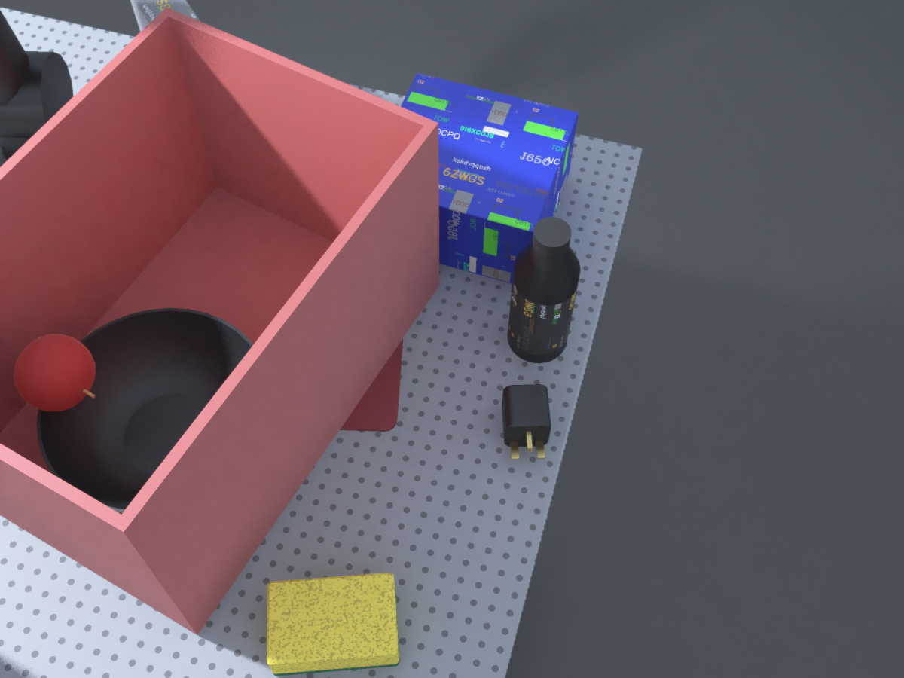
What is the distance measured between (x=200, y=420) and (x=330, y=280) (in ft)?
0.468

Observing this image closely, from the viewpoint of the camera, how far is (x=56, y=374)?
0.805 m

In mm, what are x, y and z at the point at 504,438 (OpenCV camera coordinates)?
(45, 85, 892)

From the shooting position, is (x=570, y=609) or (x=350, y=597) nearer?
(x=350, y=597)

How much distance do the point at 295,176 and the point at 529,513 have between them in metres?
0.368

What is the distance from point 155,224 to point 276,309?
13.9 cm

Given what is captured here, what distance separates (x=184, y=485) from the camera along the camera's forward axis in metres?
0.674

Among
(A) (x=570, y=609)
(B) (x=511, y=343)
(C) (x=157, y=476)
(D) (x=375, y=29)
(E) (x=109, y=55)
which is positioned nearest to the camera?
(C) (x=157, y=476)

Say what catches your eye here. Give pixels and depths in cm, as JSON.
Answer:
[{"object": "charger", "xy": [526, 418], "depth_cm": 86.9}, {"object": "box", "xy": [493, 170], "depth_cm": 94.6}]

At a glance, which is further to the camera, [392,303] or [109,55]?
[109,55]

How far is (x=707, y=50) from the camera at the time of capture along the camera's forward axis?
83.16 inches

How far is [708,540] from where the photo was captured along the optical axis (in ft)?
5.138

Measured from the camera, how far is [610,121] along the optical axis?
2.008 metres

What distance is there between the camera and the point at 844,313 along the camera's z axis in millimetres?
1780

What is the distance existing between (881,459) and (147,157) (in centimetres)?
123.7

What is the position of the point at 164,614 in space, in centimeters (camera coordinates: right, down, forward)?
(-22.5, 21.5, 81.6)

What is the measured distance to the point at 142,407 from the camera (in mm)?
908

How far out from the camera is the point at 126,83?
848mm
